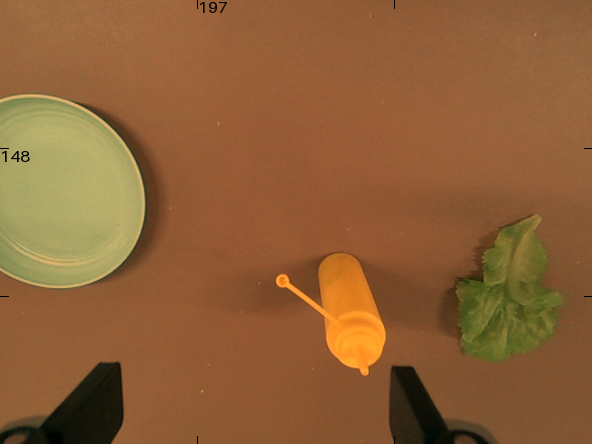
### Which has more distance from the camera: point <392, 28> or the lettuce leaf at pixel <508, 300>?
the lettuce leaf at pixel <508, 300>

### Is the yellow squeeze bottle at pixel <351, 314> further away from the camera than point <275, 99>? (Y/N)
N

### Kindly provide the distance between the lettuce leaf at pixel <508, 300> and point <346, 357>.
~23.9 cm

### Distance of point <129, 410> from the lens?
~55.4 cm

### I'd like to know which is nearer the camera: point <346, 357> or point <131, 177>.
point <346, 357>

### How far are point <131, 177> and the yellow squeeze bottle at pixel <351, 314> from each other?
~26.0 cm

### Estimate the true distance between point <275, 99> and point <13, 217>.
~30.4 cm

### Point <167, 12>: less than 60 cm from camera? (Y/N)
Y

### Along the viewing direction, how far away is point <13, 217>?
~47.7 cm

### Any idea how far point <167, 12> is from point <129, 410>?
~45.4 cm

